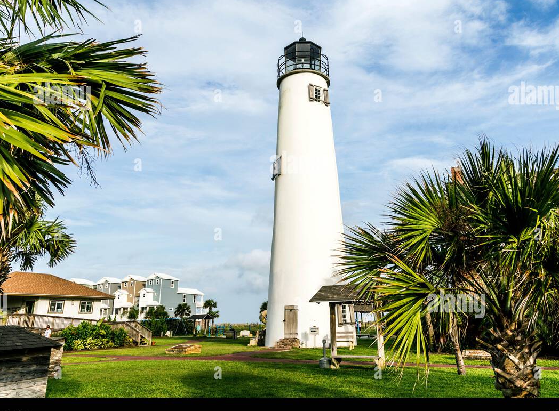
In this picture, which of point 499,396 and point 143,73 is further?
point 499,396

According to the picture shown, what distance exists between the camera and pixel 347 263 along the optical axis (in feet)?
23.9

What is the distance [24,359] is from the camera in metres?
7.80

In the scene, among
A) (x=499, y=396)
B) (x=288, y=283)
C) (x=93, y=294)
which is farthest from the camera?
(x=93, y=294)

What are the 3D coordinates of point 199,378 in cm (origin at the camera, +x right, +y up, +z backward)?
(-267, -579, -1342)

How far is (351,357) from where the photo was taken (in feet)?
46.7

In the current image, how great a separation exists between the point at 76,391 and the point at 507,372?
36.0 ft

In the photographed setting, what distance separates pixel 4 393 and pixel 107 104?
18.2 feet

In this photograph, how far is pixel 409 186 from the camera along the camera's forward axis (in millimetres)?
6776

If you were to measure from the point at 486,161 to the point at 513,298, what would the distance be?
2335 millimetres

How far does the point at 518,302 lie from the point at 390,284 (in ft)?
6.54

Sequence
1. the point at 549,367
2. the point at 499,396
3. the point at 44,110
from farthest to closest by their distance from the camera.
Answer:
the point at 549,367 > the point at 499,396 > the point at 44,110

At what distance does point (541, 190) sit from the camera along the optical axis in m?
5.46

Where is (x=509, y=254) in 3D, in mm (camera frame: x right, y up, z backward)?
(3339, -711, -5490)

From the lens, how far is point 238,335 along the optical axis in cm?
4648

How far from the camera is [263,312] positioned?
38.3 m

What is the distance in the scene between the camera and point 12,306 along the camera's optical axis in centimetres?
3428

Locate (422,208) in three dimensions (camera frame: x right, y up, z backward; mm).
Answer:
(2487, -44, -6591)

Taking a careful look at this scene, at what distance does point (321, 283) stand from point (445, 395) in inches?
628

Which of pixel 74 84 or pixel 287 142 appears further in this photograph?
pixel 287 142

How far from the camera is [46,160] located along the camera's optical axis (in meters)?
4.13

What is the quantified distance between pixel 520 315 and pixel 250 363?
1383cm

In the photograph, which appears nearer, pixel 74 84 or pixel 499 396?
pixel 74 84
